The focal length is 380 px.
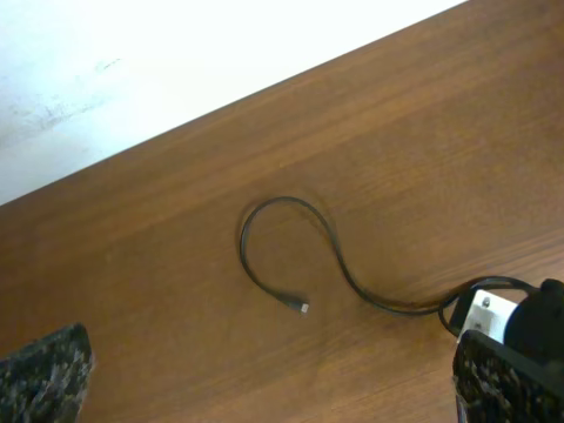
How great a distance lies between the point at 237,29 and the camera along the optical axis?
506 millimetres

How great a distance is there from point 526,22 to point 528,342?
564 millimetres

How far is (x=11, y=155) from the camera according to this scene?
55.4 centimetres

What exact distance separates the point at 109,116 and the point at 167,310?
0.971 ft

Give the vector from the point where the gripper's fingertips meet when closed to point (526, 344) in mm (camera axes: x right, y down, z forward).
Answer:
(159, 52, 149)

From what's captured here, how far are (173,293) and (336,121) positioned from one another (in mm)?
357

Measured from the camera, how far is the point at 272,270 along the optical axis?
539 millimetres

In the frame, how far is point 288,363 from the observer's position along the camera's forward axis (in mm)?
498

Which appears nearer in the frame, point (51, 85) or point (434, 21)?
point (51, 85)

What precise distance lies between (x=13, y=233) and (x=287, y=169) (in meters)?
0.467

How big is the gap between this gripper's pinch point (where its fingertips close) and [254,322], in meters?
0.443

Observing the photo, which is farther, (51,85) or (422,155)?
(422,155)

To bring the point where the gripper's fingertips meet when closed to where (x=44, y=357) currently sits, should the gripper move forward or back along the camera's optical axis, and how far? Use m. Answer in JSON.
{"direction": "back", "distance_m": 0.020}

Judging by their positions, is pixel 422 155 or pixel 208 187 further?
pixel 208 187

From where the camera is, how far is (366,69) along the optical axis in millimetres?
614

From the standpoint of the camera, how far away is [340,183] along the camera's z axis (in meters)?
0.562

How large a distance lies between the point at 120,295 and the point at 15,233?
22.9 cm

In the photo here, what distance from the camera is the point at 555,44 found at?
57.5 cm

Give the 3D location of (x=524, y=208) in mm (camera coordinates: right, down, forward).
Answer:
(326, -4, 510)

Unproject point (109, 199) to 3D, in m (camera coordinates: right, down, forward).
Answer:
(-0.280, -0.020, 0.617)

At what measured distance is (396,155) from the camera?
1.843 ft

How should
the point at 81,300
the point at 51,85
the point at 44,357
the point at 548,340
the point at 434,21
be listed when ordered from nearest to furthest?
the point at 44,357
the point at 548,340
the point at 51,85
the point at 81,300
the point at 434,21

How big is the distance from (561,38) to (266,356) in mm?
643

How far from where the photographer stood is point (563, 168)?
1.698ft

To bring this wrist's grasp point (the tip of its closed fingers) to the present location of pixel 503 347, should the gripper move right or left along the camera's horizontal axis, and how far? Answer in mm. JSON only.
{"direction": "right", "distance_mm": 49}

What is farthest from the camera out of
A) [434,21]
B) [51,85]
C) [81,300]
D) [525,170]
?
[434,21]

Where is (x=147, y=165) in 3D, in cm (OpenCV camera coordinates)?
(-22.1, -7.6, 62.5)
